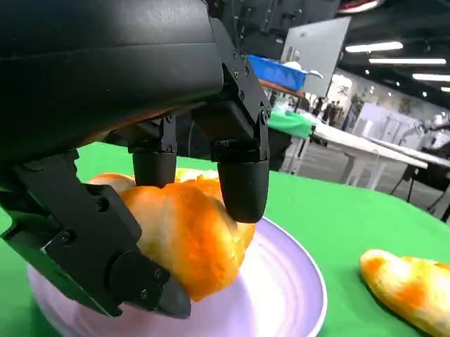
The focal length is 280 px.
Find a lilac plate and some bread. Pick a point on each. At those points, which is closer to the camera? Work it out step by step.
Lilac plate: pixel (275, 298), depth ≈ 19.5 cm
Bread: pixel (410, 284), depth ≈ 21.5 cm
Compare the depths: 19.5 < 21.5
Answer: lilac plate
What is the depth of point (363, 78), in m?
5.691
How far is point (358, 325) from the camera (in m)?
0.199
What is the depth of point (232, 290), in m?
0.195
